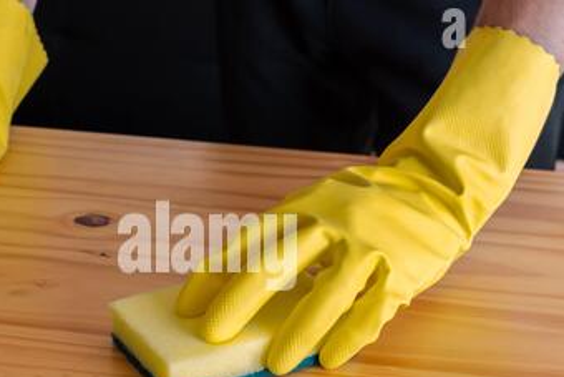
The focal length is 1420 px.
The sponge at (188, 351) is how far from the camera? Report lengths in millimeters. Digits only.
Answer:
787
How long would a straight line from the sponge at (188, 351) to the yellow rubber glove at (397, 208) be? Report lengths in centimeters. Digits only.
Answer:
16.2
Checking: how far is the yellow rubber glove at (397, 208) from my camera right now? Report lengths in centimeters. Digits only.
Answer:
85.2
